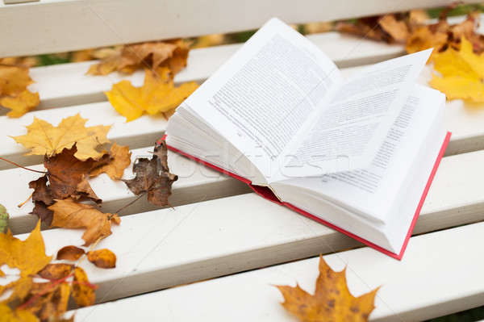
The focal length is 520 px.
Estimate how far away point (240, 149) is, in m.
0.504
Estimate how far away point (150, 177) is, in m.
0.526
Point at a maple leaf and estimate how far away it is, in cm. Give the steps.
Pixel: (142, 57)
Edges: (90, 66), (188, 51)
Apparent size = √((188 - 90)² + (66 - 51)²) = 99 px
True size ≈ 13.1 cm
Depth = focal length · true size / apparent size = 520 · 13.1 / 99 = 68.8 cm
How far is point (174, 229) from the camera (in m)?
0.504
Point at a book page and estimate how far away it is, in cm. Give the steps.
Pixel: (385, 162)
Edges: (302, 206), (444, 106)
Apparent size = √((444 - 302)² + (206 - 106)²) = 174 px
True size ≈ 16.3 cm
Depth = focal length · true size / apparent size = 520 · 16.3 / 174 = 48.7 cm
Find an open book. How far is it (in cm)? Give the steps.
Pixel: (320, 134)
Edges: (194, 93), (434, 173)
Apparent size = √((434 - 194)² + (173 - 93)²) = 253 px
True size ≈ 25.3 cm
Depth = focal length · true size / apparent size = 520 · 25.3 / 253 = 52.0 cm
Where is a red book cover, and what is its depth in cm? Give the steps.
Pixel: (301, 211)
Edges: (160, 139), (419, 211)
Apparent size = √((419 - 160)² + (211 - 139)²) = 269 px
True size ≈ 27.7 cm
Depth = focal length · true size / apparent size = 520 · 27.7 / 269 = 53.5 cm
